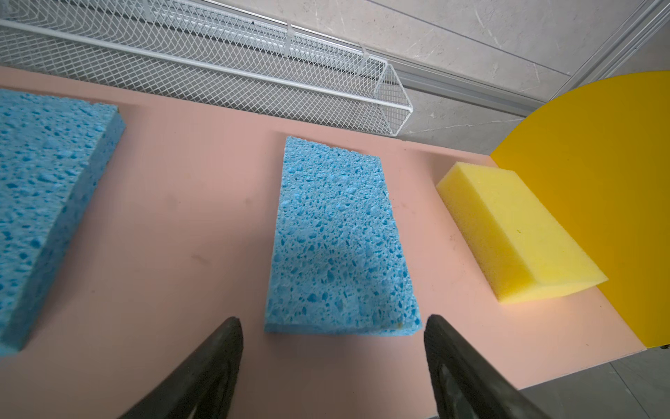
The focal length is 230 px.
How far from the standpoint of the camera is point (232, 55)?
30.4 centimetres

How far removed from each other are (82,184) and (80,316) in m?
0.055

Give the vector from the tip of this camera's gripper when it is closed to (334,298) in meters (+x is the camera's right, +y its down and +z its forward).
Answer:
(0.001, -0.009, 0.012)

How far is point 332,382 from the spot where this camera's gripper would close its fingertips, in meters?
0.024

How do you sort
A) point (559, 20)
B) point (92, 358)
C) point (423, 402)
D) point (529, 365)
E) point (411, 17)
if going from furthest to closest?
point (559, 20)
point (411, 17)
point (529, 365)
point (423, 402)
point (92, 358)

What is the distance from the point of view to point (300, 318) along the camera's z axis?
0.322 feet

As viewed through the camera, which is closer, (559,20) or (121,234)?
(121,234)

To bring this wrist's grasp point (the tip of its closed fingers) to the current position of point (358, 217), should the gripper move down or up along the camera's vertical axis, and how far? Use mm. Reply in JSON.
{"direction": "up", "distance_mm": 41}

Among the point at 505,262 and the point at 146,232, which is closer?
the point at 146,232

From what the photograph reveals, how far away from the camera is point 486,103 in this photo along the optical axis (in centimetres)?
45.2

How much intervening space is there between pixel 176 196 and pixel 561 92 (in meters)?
0.695

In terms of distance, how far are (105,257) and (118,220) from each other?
0.018m

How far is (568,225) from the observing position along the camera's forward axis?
8.50 inches

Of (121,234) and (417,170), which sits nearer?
(121,234)

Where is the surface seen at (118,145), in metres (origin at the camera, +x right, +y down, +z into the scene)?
(-0.129, -0.030, 0.139)

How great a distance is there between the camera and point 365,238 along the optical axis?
0.131m

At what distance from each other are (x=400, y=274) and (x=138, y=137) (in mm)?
175

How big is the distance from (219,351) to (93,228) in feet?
0.284

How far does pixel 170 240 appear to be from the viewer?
0.380 ft

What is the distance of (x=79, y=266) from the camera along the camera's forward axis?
0.098m

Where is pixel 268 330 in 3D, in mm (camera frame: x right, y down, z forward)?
(-29, 53, 100)

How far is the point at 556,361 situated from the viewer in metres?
0.142

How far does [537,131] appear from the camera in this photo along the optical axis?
245 millimetres

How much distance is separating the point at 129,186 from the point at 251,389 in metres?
0.114

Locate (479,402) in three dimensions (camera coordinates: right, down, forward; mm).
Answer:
(38, 50, 62)

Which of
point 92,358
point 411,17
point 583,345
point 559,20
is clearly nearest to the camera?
point 92,358

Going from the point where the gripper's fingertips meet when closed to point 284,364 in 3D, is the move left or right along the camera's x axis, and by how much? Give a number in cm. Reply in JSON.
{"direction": "left", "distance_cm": 2.1}
